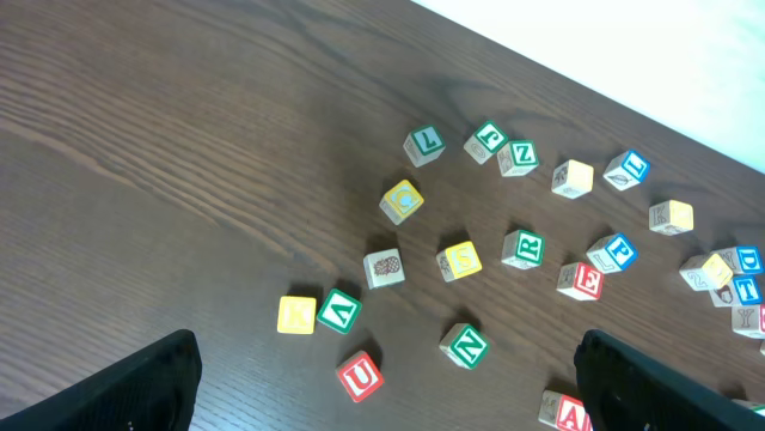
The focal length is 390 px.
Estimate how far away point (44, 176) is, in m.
0.354
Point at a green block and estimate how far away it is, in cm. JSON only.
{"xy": [341, 309], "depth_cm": 34.0}
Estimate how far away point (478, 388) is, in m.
0.372
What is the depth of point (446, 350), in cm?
35.7
